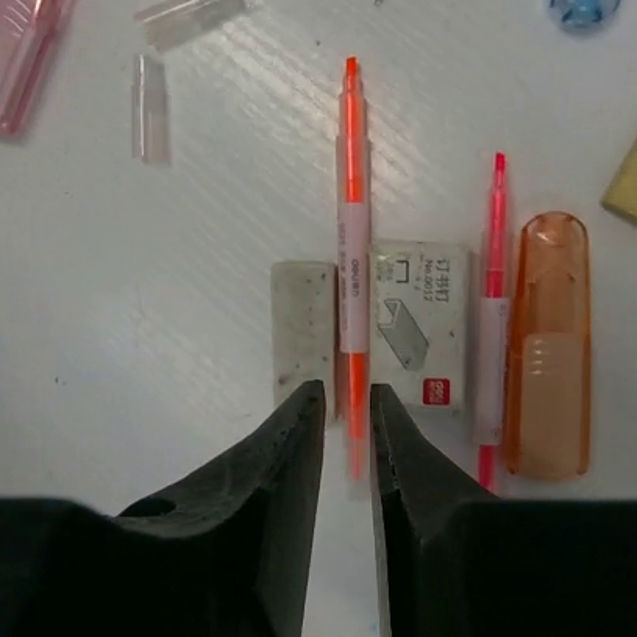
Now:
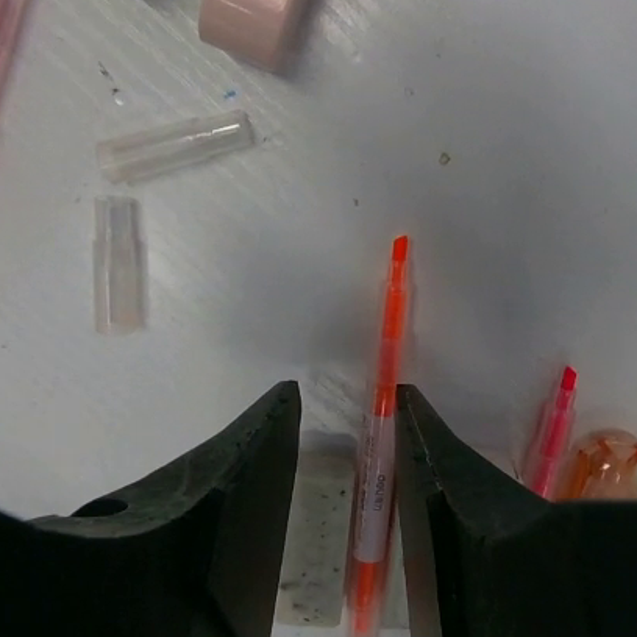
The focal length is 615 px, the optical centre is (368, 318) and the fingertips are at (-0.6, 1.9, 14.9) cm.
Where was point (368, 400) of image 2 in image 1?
[339, 195]
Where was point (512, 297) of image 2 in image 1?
[445, 100]
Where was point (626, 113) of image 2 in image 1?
out of view
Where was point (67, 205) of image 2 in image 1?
[116, 72]
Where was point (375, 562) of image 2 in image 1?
[360, 354]
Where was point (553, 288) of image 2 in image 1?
[476, 89]
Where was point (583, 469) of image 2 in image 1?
[527, 241]
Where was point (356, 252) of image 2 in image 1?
[321, 81]
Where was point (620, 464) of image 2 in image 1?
[557, 229]
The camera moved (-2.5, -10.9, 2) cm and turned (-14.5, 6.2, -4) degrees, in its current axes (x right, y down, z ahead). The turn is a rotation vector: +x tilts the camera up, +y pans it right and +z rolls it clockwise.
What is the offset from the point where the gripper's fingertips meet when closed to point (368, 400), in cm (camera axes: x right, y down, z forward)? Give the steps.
In image 1: (339, 195)
Lens distortion: small
Corrected for the turn = (339, 195) rotated by (14.5, -6.2, 4) degrees = (281, 14)
Disparity in y = 14 - 400 = -386 px
Pixels from centre = 14 - 318 = -304 px
Depth = (focal length * move down - pixels from centre * move ahead) / disparity = (615 * (-10.9) - (-304) * 2) / (-386) = (-6703.5 - (-608)) / (-386) = -6095.5 / (-386) = 15.8 cm
Right of the camera = (x - centre x) * depth / focal length = (368 - 368) * 15.8 / 615 = 0.0 cm
Down from the camera = (y - centre y) * depth / focal length = (400 - 318) * 15.8 / 615 = 2.1 cm
From the fingertips = (right, down, depth) - fingertips = (0.0, 2.1, 15.8) - (-0.6, 1.9, 14.9) = (0.6, 0.2, 0.9) cm
Is that point where the fingertips would close? yes
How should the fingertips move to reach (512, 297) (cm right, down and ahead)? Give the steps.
In image 1: (445, 100)
Lens distortion: small
Corrected for the turn = (445, 100) rotated by (14.5, -6.2, 4) degrees = (406, -89)
Disparity in y = -89 - 297 = -386 px
Pixels from centre = -89 - 318 = -407 px
Depth = (focal length * move down - pixels from centre * move ahead) / disparity = (615 * (-10.9) - (-407) * 2) / (-386) = (-6703.5 - (-814)) / (-386) = -5889.5 / (-386) = 15.3 cm
Right of the camera = (x - centre x) * depth / focal length = (512 - 368) * 15.3 / 615 = 3.6 cm
Down from the camera = (y - centre y) * depth / focal length = (297 - 318) * 15.3 / 615 = -0.5 cm
From the fingertips = (right, down, depth) - fingertips = (3.6, -0.5, 15.3) - (-0.6, 1.9, 14.9) = (4.2, -2.4, 0.4) cm
Is that point where the fingertips would close? no
